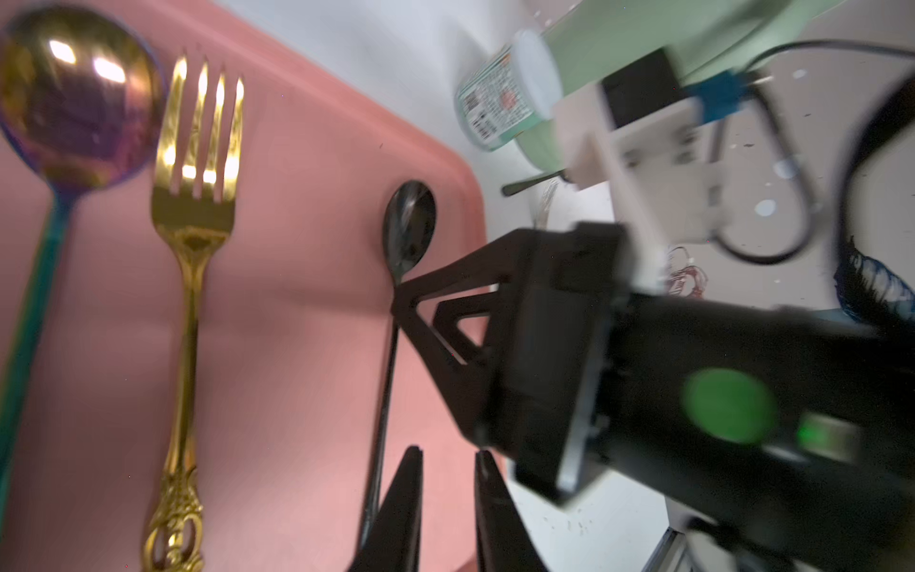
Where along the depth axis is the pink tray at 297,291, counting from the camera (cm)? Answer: 15.5 cm
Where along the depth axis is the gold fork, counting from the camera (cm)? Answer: 12.8 cm
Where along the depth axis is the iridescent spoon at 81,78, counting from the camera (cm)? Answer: 9.9 cm
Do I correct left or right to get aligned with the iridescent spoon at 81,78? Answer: Left
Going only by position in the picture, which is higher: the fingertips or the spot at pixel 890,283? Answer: The spot at pixel 890,283
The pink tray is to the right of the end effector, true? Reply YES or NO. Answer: NO
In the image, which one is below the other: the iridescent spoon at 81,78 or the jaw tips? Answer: The jaw tips
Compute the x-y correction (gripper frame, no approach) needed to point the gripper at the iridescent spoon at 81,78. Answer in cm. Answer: 11.5 cm left, then 9.5 cm up
